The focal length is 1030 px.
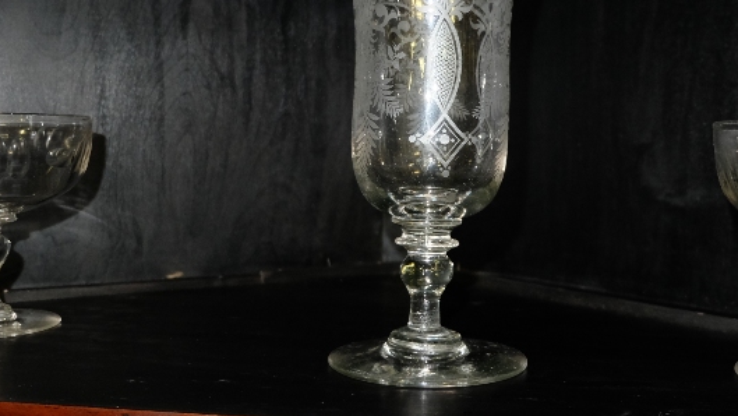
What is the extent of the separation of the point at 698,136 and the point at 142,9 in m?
0.58

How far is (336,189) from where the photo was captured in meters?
1.22

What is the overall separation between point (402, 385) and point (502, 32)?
0.26 metres

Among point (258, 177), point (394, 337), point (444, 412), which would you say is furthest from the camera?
point (258, 177)

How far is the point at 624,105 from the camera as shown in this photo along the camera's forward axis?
3.34 feet

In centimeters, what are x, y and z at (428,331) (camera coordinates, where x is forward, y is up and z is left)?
(76, -9, -4)

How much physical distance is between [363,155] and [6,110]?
0.46 metres

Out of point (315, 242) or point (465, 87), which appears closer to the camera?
point (465, 87)

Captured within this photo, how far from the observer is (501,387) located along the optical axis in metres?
0.70

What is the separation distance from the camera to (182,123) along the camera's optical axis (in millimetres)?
1118

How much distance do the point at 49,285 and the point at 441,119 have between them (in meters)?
0.53

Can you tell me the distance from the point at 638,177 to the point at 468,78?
14.0 inches

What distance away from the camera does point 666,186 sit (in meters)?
0.98

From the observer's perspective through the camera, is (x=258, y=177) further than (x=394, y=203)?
Yes

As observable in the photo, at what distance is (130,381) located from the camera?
72 centimetres

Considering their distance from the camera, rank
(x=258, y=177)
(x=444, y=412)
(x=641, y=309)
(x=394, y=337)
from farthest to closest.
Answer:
(x=258, y=177)
(x=641, y=309)
(x=394, y=337)
(x=444, y=412)

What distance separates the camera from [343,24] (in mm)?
1203

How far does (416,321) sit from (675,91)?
38cm

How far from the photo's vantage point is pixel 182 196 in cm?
112

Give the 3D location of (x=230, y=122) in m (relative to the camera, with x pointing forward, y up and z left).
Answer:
(1.15, 0.10, 0.15)

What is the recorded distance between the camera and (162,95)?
1.10m

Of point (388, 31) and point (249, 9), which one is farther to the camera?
point (249, 9)

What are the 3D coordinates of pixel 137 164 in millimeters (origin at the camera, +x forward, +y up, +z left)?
(1097, 47, 243)
